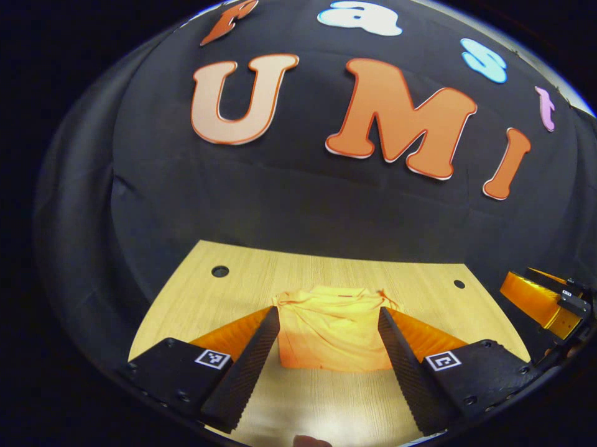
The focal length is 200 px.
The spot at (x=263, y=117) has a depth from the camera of 17.4 inches.
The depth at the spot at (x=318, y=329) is 15.9 inches.
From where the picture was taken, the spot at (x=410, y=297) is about 19.8 inches away.
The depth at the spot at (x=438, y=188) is 18.1 inches.
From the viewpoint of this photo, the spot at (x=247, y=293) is 19.9 inches away.
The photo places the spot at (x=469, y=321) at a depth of 14.3 inches.
